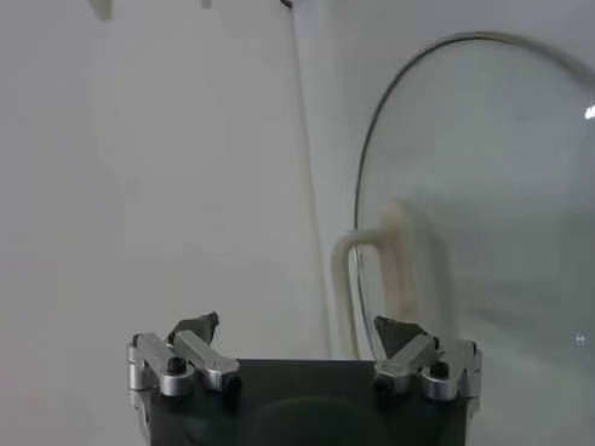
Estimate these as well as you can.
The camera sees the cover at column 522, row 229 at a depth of 0.18 meters.
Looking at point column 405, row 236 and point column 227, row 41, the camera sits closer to point column 405, row 236.
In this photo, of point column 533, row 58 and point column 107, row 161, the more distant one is point column 107, row 161.
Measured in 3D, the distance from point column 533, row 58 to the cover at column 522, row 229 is 0.07 meters.
